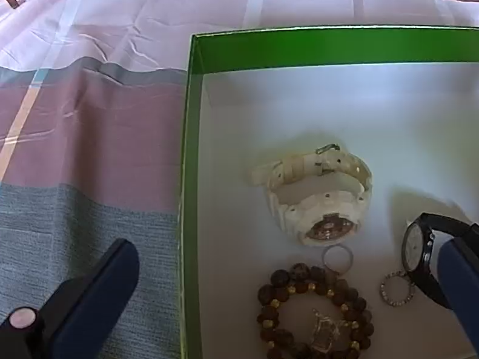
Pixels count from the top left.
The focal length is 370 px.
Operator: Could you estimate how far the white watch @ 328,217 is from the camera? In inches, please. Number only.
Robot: 8.0
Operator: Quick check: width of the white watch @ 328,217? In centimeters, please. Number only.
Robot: 6.2
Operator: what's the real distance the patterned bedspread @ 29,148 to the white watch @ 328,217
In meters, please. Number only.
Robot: 0.245
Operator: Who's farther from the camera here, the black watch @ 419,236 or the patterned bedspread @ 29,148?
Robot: patterned bedspread
